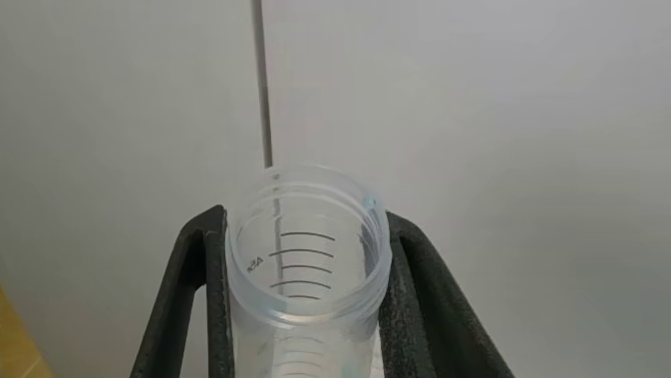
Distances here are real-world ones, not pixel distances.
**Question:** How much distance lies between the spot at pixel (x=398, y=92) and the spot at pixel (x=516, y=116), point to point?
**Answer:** Around 2.1 in.

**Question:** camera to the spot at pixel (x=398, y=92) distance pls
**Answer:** Around 12.4 in.

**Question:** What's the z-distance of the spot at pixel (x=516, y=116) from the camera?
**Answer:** Around 11.6 in.

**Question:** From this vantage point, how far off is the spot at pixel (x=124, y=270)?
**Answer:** Around 23.3 in.

